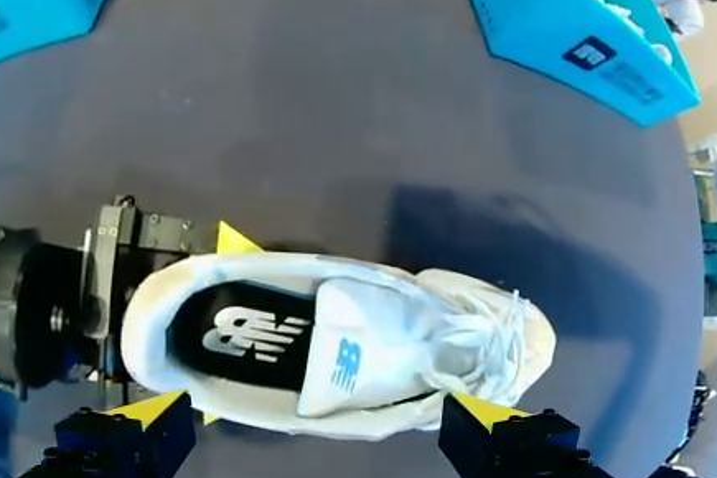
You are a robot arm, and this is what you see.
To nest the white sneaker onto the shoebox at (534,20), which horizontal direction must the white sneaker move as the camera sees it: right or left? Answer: right
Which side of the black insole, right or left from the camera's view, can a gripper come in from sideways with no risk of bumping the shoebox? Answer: left
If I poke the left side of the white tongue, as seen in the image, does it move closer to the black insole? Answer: no
